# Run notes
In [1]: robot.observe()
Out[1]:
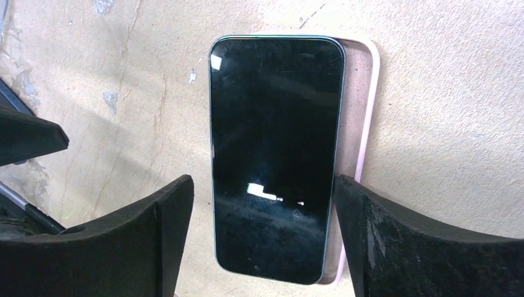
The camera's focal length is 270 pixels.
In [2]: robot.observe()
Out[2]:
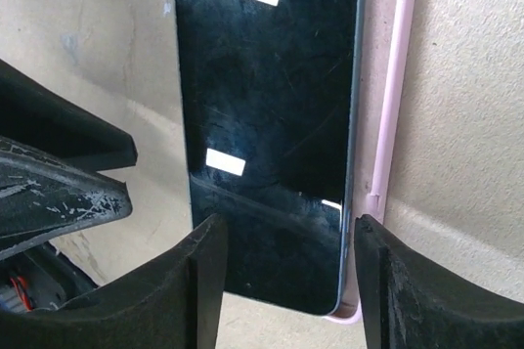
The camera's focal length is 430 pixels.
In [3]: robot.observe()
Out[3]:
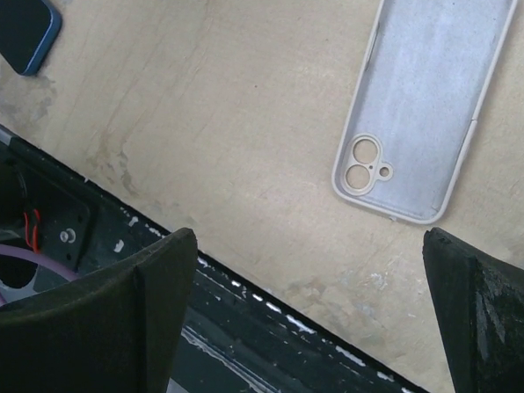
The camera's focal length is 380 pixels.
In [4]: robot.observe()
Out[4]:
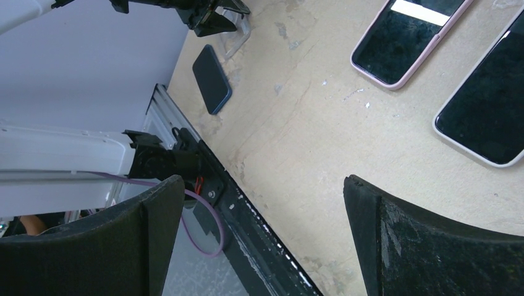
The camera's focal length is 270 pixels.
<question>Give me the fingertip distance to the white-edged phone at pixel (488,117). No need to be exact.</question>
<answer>22 centimetres.</answer>
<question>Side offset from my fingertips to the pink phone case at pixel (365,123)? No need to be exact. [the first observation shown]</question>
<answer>Right by 5 centimetres.</answer>
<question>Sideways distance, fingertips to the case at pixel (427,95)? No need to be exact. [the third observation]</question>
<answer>Right by 7 centimetres.</answer>
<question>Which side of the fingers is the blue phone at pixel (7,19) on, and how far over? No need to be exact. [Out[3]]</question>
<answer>Left by 28 centimetres.</answer>
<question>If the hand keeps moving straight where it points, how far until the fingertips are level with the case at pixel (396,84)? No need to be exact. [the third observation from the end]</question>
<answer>4 centimetres.</answer>
